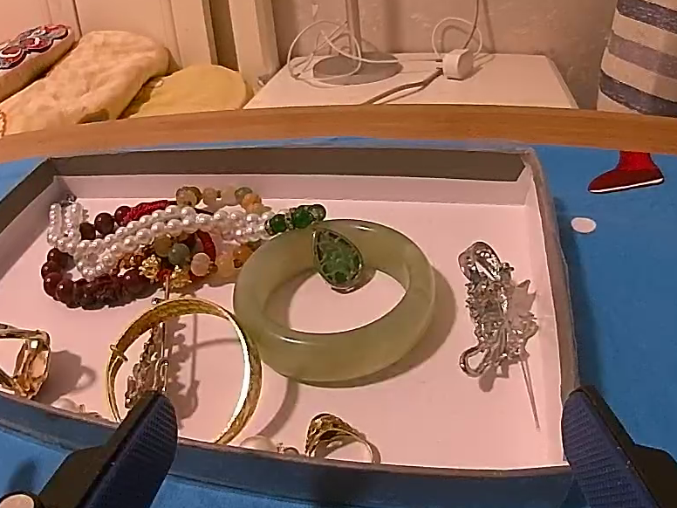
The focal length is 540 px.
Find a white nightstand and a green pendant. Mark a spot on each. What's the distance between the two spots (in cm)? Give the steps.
White nightstand: at (505, 78), depth ≈ 84.8 cm
Green pendant: at (335, 256), depth ≈ 22.6 cm
Gap across the image ≈ 38.1 cm
Depth gap = 84.8 - 22.6 = 62.2 cm
Straight-line distance = √(gap across the image² + depth gap²) = √(38.1² + 62.2²) = 72.9 cm
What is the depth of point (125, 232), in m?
0.239
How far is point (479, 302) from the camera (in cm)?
19.5
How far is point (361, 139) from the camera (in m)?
0.322
